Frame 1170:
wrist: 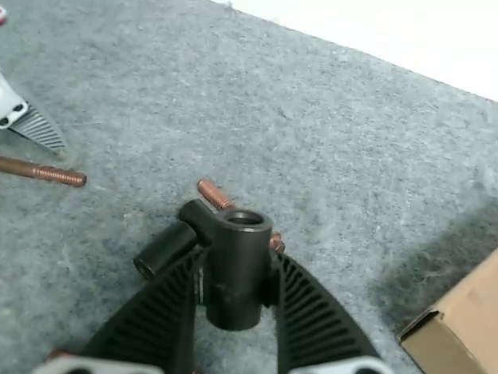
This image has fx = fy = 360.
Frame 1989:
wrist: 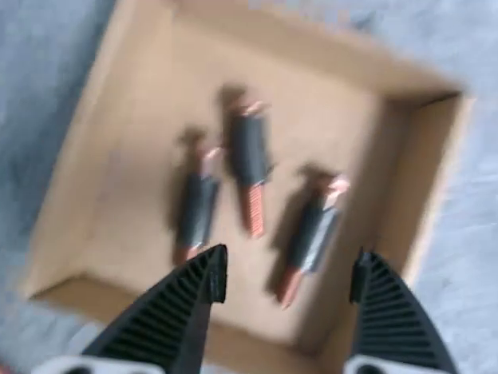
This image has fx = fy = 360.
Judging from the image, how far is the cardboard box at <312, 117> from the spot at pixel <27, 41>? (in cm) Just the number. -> 15.8
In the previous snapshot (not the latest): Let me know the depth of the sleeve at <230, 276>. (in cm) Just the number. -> 11.6
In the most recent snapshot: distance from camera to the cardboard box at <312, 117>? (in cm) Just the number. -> 20.2
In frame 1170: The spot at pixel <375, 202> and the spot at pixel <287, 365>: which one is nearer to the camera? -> spot at pixel <287, 365>
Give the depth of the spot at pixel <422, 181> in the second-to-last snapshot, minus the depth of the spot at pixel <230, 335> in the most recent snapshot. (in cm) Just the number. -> 9.0
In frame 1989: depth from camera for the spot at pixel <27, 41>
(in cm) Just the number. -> 19.4
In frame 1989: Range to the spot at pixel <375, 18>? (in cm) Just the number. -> 21.0
